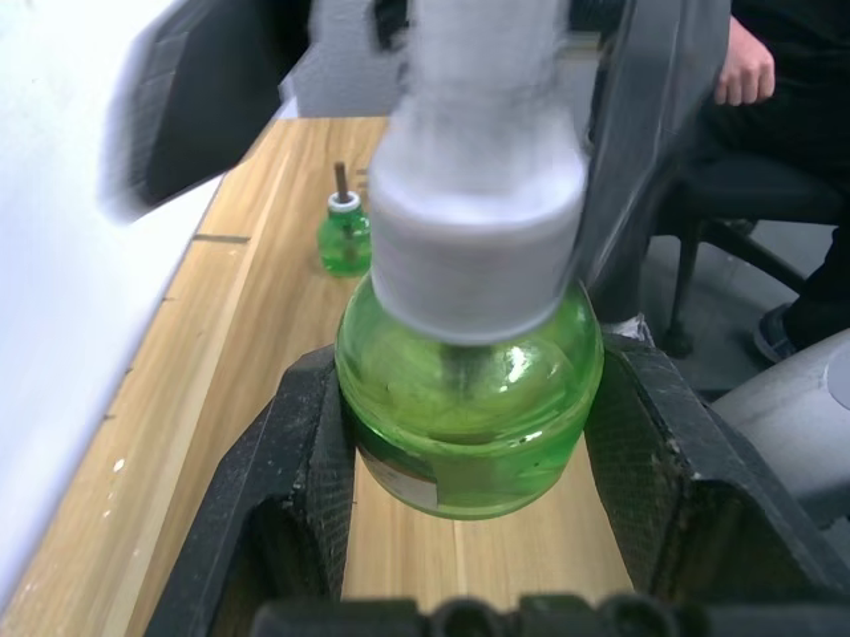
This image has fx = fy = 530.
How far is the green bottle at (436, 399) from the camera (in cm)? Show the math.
True span ≈ 3.5 cm
Opposite edges: (344, 395), (589, 406)
Span in the image = √((589 - 344)² + (406 - 395)²) = 245 px
Depth = focal length × true span / span in the image = 530 × 3.5 / 245 = 7.6 cm
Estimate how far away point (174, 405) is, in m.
0.298
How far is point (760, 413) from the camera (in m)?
0.345
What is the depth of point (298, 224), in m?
0.427
